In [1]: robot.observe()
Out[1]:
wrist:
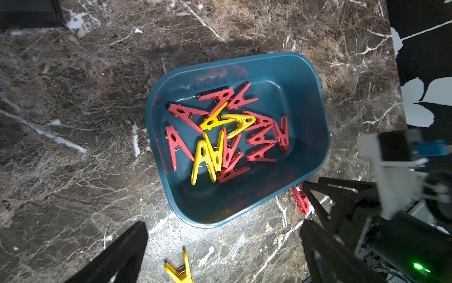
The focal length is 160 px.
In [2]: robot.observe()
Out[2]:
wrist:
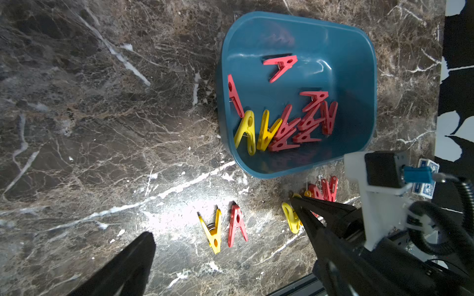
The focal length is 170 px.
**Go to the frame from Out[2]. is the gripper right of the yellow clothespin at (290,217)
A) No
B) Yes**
A)

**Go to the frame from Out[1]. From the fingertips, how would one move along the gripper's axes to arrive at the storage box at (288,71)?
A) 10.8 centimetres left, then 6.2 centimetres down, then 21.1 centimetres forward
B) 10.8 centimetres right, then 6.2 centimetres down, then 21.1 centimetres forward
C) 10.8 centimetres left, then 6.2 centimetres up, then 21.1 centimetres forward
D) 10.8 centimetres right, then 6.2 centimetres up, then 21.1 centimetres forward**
D)

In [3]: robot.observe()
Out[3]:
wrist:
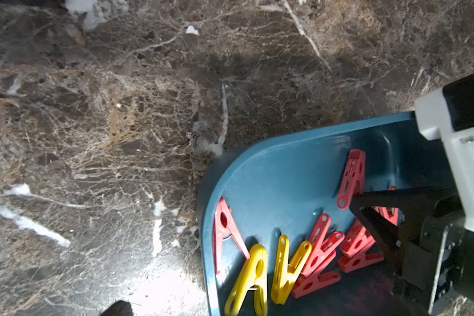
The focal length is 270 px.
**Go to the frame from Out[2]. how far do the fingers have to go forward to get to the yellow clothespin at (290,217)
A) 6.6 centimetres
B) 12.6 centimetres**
B)

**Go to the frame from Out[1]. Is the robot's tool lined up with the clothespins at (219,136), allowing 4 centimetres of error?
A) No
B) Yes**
B)

